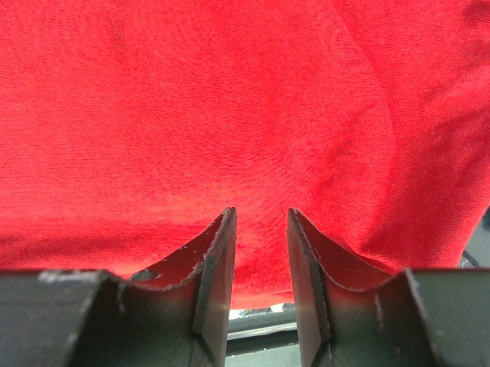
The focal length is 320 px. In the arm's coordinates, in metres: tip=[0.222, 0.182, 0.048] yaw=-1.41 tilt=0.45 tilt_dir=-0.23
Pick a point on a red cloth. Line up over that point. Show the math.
Red cloth: at (353, 101)
Spot straight below the gripper: (249, 179)
Offset right in the image ≈ 0.054 m
Offset up in the image ≈ 0.044 m
Image right, in the arm's axes = (cos(yaw), sin(yaw)) = (cos(-1.41), sin(-1.41)) = (0.160, -0.987)
Image up, in the arm's axes = (-sin(yaw), cos(yaw)) = (0.987, 0.160)
Move = offset right · image right + offset up · image up = 0.054 · (0.160, -0.987) + 0.044 · (0.987, 0.160) = (0.052, -0.046) m
New position = tip + move = (0.222, 0.182) + (0.052, -0.046) = (0.274, 0.136) m
Distance to move = √(0.052² + (-0.046)²) = 0.069 m
Lined up to begin with (within 0.02 m)? 0.069 ≥ 0.02, so no
